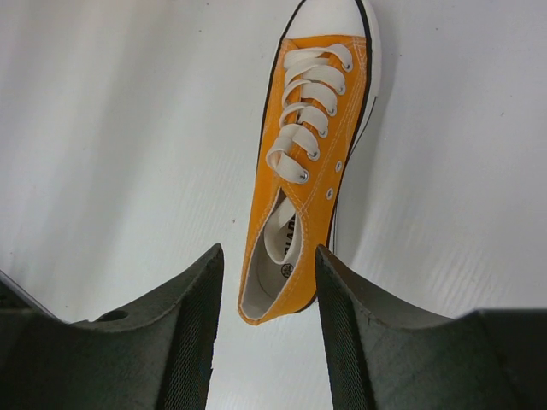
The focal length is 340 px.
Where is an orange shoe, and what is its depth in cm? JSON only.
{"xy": [323, 87], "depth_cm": 21.4}
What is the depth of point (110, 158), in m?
0.375
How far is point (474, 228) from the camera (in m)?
0.228
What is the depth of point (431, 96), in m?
0.242
